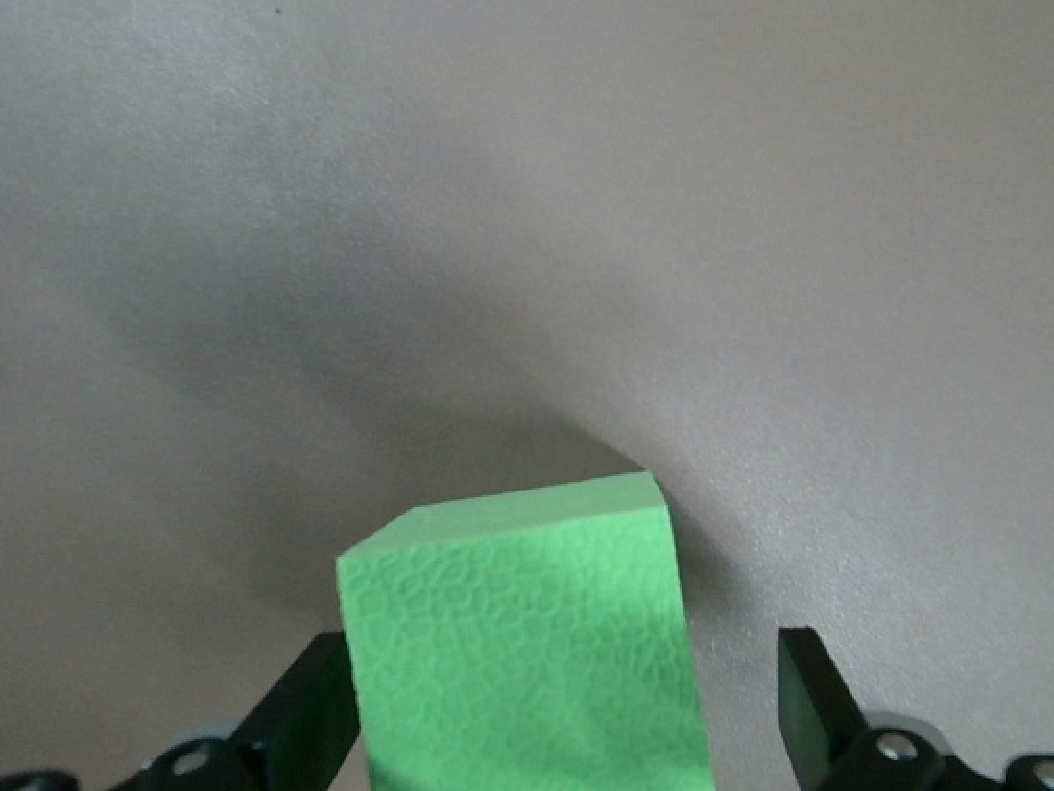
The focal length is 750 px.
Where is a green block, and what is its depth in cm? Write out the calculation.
Position in the image: (519, 626)
Endpoints: (359, 702), (688, 648)
Size in pixels = sqrt((688 - 359)^2 + (702 - 648)^2) = 333 px
Physical size ≈ 5.7 cm
Depth = focal length * physical size / size in pixels = 750 * 5.7 / 333 = 12.8 cm
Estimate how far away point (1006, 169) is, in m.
0.197
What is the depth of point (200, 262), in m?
0.184
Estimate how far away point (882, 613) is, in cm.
19.1
